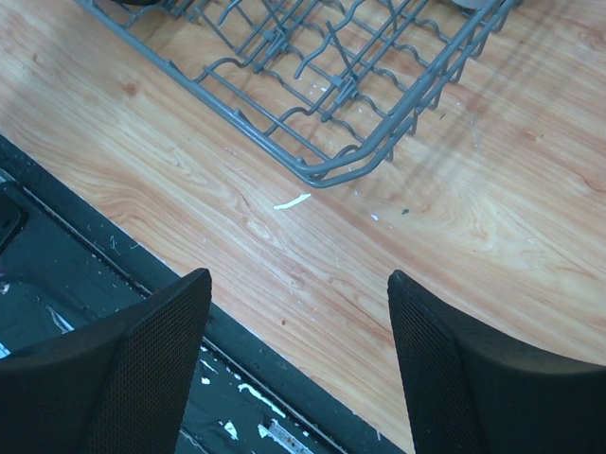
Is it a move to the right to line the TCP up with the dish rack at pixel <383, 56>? Yes.
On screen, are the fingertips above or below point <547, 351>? The fingertips appear above point <547, 351> in the photo.
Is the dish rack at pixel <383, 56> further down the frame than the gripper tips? No.
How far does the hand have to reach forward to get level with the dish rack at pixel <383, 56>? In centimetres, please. Close to 26.6 centimetres.
